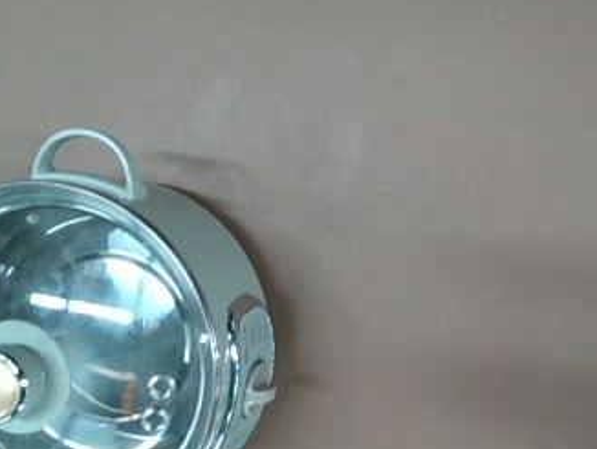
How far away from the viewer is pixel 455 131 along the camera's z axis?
1.791 ft

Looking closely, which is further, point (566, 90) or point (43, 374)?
point (566, 90)

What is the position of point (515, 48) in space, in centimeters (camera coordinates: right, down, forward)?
(16.6, -13.4, 53.5)

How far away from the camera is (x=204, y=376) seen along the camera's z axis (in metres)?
0.457

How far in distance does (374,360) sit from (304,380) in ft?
0.197

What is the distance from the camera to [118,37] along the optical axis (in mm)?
605

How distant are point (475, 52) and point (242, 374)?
297mm

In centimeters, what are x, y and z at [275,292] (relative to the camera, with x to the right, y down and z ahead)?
(-1.7, 5.6, 58.0)

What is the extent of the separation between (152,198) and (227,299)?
0.285ft

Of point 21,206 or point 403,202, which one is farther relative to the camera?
point 403,202

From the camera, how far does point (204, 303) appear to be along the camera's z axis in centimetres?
45.3

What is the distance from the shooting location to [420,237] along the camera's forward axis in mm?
553

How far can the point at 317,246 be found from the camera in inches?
22.49

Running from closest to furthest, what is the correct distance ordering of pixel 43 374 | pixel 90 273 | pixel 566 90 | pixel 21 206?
pixel 43 374 → pixel 21 206 → pixel 566 90 → pixel 90 273

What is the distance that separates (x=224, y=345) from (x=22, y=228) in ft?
0.546

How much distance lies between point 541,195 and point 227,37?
0.910ft

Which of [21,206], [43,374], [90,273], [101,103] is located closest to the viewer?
[43,374]

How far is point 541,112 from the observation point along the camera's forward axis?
0.531m

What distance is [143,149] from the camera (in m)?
0.602

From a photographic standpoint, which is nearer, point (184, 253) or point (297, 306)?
point (184, 253)

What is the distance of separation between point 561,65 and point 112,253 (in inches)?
14.54

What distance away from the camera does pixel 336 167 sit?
567 millimetres

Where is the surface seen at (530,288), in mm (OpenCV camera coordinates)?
(180, 50, 535)
